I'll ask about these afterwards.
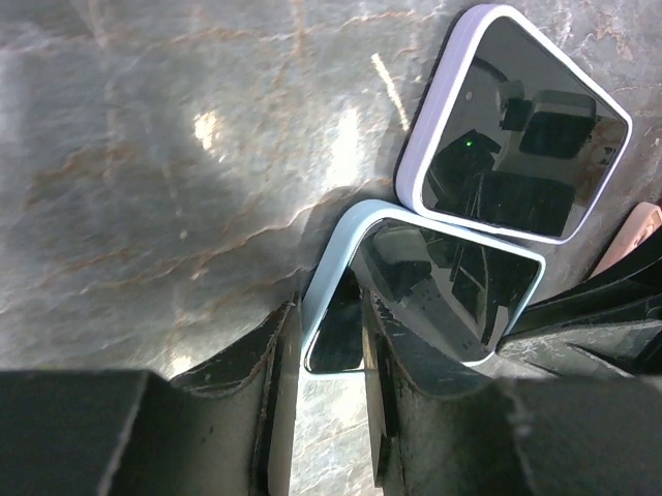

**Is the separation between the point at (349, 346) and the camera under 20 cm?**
yep

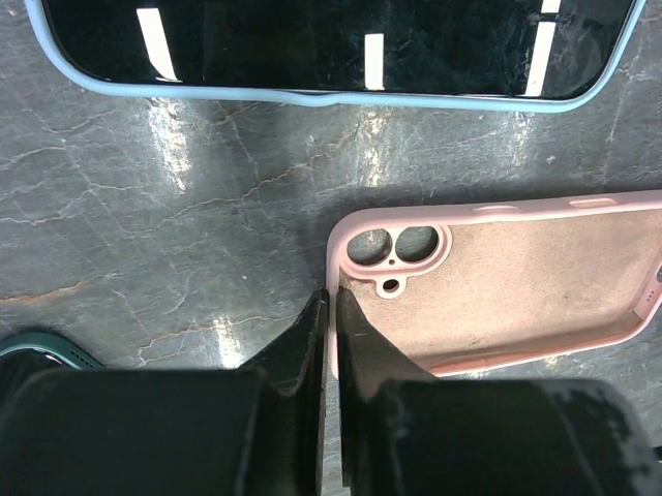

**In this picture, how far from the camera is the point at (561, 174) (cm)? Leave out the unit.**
14.8

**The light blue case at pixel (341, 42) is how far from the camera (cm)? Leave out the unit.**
10.1

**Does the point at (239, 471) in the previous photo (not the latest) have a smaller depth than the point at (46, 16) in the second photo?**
yep

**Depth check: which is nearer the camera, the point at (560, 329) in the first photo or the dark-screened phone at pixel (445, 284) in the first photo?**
dark-screened phone at pixel (445, 284) in the first photo

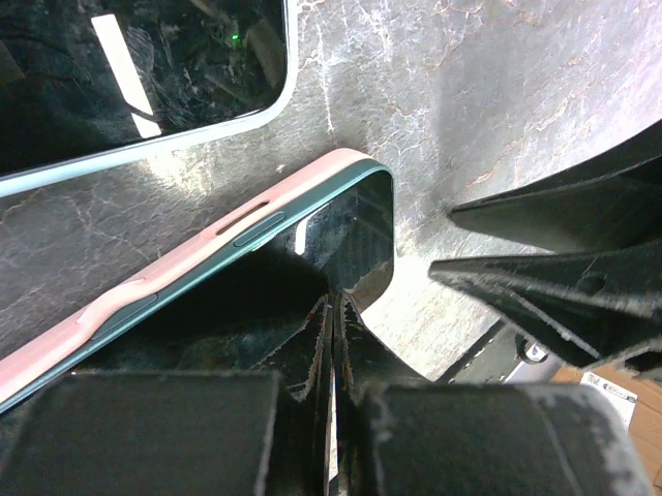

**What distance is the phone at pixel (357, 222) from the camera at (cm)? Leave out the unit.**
14.1

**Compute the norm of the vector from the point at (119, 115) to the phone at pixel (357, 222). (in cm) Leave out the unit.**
8.0

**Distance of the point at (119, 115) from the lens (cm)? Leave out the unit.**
8.1

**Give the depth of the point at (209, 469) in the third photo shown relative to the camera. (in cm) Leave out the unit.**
2.9

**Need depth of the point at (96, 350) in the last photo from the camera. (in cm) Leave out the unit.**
9.7

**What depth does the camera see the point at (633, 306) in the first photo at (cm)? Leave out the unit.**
21.5

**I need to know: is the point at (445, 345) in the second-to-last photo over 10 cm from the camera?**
yep

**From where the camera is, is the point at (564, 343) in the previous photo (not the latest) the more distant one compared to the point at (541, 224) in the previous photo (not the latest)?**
yep

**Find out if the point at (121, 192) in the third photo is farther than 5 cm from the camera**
yep

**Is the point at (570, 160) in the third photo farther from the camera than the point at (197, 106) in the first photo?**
yep

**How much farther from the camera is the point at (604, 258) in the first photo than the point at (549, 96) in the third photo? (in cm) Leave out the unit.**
7.2

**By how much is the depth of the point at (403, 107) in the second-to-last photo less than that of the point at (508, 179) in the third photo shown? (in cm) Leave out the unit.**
12.4

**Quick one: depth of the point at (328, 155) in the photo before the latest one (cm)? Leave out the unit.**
12.8

